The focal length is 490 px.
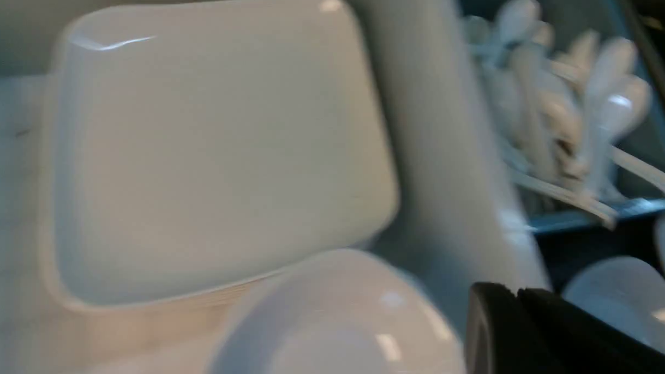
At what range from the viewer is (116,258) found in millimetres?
314

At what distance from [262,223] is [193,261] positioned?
52 millimetres

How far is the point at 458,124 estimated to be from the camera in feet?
1.082

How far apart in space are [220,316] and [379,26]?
27.1 centimetres

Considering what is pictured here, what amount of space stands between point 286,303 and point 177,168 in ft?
0.467

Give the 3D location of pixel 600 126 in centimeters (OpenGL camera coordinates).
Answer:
(23.5, 5.3, -43.5)

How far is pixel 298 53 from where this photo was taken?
399mm

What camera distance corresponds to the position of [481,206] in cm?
31.1

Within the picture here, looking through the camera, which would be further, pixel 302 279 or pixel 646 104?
pixel 646 104

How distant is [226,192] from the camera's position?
349 mm

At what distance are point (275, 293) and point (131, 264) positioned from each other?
113mm

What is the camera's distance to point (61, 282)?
293 mm

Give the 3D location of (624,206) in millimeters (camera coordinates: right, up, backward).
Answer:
(233, -16, -397)

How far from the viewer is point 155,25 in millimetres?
373

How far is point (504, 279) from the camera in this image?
0.972 feet

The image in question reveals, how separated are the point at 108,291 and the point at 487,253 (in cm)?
23.3

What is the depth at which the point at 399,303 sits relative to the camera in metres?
0.273

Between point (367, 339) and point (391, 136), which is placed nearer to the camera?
point (367, 339)

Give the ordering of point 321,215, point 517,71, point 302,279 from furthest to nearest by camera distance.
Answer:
point 517,71 → point 321,215 → point 302,279

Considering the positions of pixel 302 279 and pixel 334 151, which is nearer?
pixel 302 279

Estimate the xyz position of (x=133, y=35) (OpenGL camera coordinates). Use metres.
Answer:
(-0.147, 0.112, -0.366)

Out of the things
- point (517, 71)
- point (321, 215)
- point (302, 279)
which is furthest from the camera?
point (517, 71)

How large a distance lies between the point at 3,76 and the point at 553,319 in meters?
0.485
